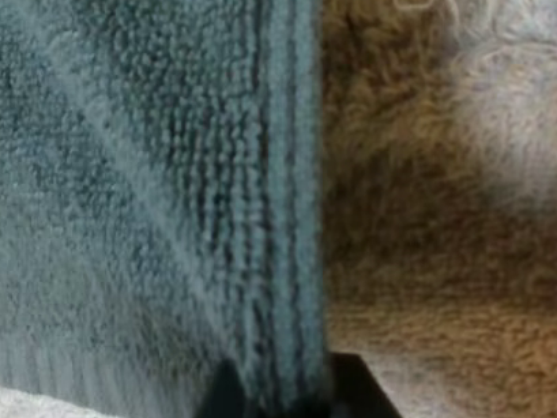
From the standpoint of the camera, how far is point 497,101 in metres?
0.15

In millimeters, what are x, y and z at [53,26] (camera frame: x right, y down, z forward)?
(-39, -32, 143)

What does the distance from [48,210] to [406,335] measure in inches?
2.88

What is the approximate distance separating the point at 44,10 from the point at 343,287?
0.08 m

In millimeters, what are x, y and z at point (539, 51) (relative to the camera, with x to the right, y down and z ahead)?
(43, -26, 141)

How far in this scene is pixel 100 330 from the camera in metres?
0.15

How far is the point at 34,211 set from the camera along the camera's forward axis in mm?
159

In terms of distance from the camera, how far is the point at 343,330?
16.7 centimetres

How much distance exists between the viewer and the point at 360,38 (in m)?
0.14

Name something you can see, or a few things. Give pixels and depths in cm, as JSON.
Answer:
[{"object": "mat", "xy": [480, 161], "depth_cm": 14.8}, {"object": "flat towel", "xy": [32, 121], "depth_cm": 15.6}]

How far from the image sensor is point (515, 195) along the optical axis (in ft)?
0.48

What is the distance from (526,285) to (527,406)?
23 mm

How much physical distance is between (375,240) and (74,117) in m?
0.06

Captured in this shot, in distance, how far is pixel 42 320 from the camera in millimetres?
165

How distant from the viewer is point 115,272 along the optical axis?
0.15 m
